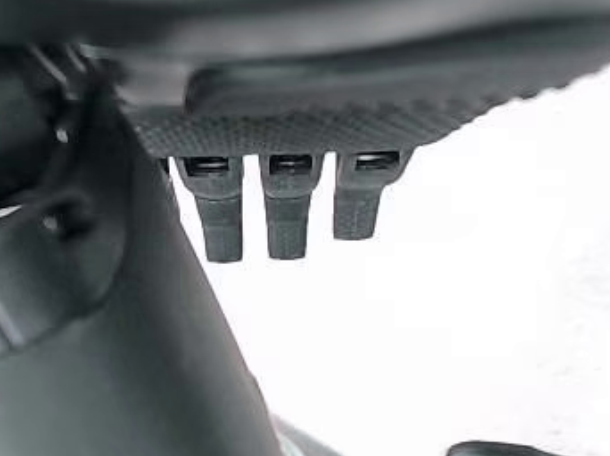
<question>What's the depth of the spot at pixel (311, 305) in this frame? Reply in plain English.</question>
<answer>About 63.0 cm from the camera.</answer>
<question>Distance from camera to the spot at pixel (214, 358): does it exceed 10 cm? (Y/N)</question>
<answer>N</answer>
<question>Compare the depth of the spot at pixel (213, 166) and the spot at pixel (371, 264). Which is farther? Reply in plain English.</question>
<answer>The spot at pixel (371, 264) sits farther back.</answer>
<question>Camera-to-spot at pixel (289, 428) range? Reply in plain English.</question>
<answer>I'd say 63.9 cm.</answer>
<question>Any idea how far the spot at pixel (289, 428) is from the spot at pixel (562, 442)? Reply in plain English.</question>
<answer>Around 28.7 cm, point to point.</answer>
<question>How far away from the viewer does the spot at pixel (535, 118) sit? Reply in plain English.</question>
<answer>That's 56.6 cm.</answer>
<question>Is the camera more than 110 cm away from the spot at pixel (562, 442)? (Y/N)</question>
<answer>N</answer>
